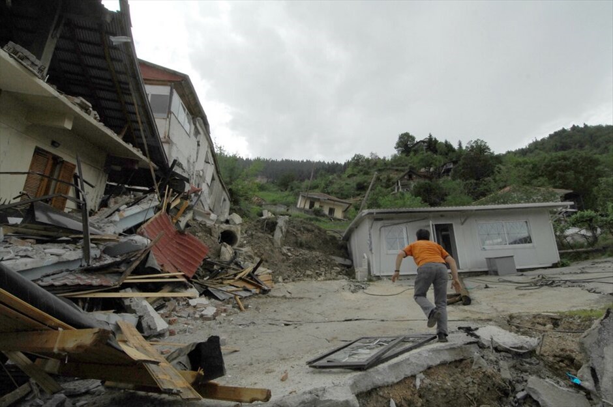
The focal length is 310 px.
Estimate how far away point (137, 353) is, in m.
2.059
